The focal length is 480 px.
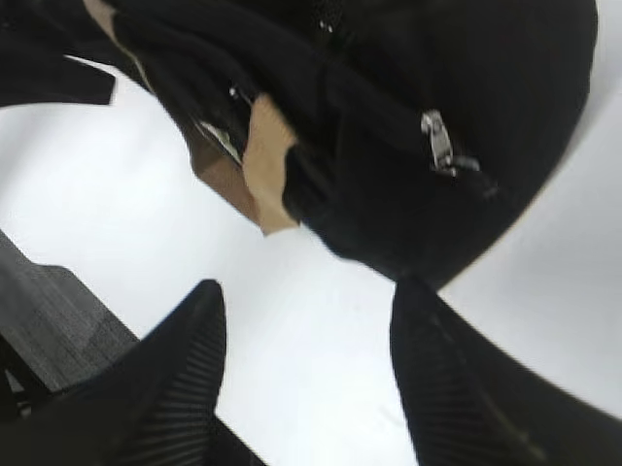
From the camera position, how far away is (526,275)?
0.305 meters

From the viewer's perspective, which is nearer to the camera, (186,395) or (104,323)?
(186,395)

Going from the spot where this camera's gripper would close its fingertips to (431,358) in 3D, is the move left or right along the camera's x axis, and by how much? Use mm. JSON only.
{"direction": "right", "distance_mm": 24}

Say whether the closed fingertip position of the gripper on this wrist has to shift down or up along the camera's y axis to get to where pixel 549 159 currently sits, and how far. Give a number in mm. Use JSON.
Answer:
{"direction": "up", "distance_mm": 61}

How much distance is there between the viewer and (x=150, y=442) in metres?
0.065

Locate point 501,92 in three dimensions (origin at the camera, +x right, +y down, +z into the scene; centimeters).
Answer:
(11.5, -7.5, 29.4)

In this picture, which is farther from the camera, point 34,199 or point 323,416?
point 34,199

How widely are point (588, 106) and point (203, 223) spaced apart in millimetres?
305

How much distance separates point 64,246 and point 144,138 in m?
0.143

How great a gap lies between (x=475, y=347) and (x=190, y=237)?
366mm

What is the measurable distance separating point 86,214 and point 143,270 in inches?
3.86

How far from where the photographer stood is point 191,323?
0.092 m

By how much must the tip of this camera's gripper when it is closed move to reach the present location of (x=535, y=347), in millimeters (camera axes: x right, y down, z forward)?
(139, 56, 176)

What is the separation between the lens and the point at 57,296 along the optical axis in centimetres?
175.3

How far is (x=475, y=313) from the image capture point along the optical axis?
1.033 feet

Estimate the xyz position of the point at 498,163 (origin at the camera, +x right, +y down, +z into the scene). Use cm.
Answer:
(11.4, -3.2, 29.6)

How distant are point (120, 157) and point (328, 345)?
282 millimetres

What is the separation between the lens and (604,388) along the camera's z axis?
28.0 cm

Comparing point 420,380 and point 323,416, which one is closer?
point 420,380

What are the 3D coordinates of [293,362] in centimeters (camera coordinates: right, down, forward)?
(-1.5, 11.3, 36.7)

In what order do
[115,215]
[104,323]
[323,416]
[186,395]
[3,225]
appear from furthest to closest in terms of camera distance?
[104,323]
[3,225]
[115,215]
[323,416]
[186,395]

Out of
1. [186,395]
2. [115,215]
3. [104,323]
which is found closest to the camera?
[186,395]

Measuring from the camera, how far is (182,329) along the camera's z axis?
3.55 inches

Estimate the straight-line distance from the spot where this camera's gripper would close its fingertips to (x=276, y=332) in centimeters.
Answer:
26.5

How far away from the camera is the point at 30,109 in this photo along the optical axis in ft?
1.804

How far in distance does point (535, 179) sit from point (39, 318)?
191.9cm

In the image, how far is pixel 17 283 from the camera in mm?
1859
